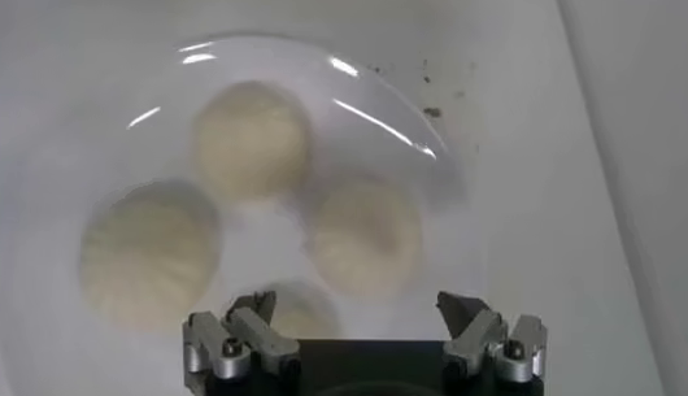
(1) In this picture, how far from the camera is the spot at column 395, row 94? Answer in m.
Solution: around 0.345 m
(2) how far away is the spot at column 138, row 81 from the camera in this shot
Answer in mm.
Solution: around 289 mm
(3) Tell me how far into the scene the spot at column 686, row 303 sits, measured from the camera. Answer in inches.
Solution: around 13.1 in
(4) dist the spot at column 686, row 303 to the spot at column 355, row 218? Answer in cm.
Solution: around 26.7 cm
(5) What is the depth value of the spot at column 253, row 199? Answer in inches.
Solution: around 12.0 in
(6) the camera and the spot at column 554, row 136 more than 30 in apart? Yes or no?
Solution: no
